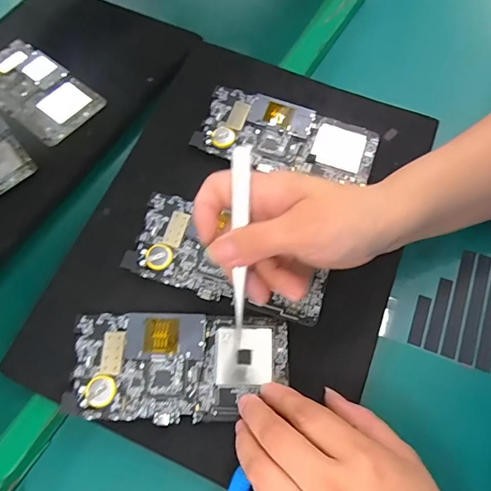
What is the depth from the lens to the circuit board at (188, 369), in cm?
28.6
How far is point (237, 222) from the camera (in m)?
0.243
